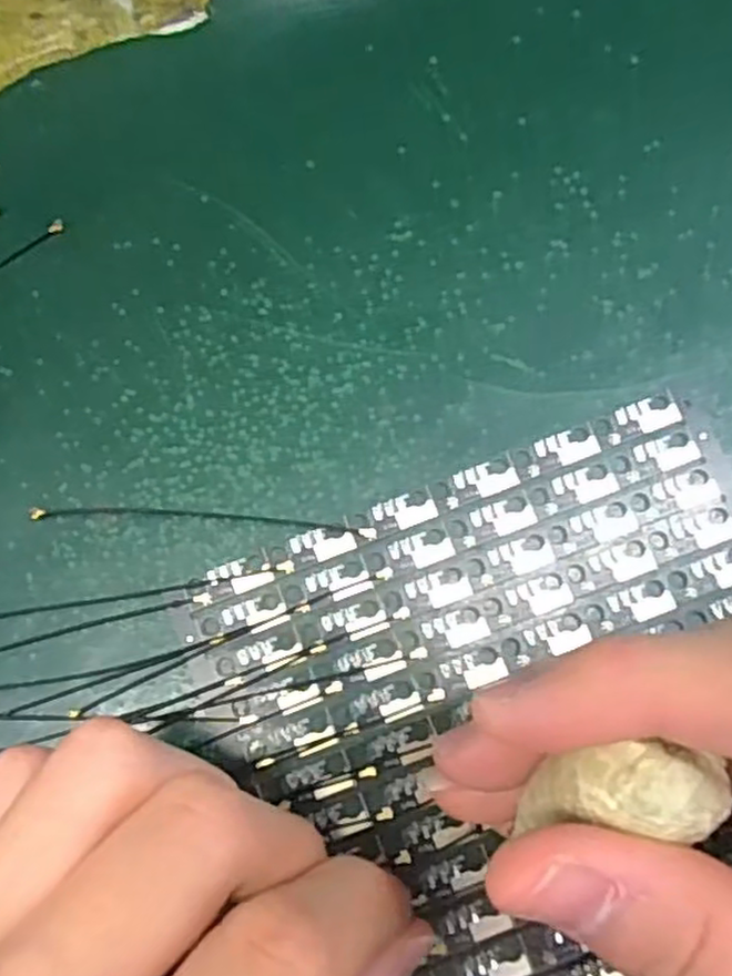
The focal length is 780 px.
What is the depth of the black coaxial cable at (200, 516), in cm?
17.9
